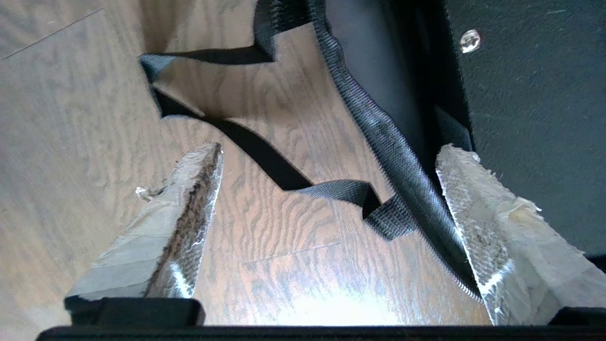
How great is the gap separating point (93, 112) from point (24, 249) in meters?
0.264

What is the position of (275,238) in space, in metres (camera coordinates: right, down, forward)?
(-0.034, 0.075, 0.352)

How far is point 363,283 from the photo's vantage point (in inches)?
14.32

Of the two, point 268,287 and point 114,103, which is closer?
point 114,103

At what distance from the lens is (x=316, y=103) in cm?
27.6

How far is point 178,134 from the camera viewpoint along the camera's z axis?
1.012 ft

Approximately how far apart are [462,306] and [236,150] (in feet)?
1.034

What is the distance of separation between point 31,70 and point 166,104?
143 mm

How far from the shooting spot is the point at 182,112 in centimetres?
29.3

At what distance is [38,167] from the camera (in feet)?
1.158

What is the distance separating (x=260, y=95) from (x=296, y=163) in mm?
75

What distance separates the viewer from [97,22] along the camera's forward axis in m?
0.271

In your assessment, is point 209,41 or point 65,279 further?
point 65,279

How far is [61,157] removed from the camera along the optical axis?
0.342 m

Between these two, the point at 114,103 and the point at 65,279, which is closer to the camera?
the point at 114,103

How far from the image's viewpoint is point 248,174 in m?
0.320

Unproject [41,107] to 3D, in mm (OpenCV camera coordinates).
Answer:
(-276, -69, 317)

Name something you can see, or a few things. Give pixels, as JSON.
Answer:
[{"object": "black shoulder strap", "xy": [351, 189]}]
